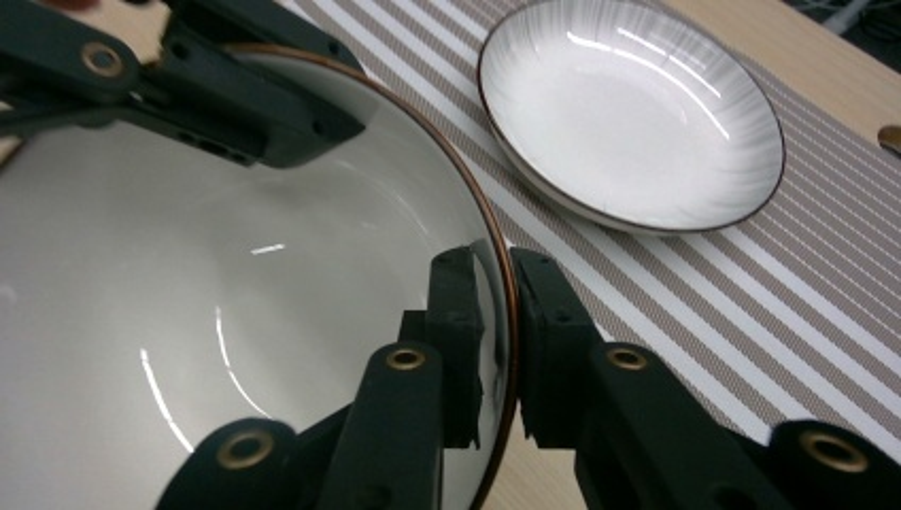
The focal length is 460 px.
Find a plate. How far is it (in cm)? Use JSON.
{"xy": [634, 117], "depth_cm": 29.0}
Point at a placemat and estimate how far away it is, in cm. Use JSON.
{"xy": [761, 300], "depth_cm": 24.9}
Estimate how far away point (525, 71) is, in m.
0.29
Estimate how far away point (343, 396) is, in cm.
13.3
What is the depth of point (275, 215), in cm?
13.2
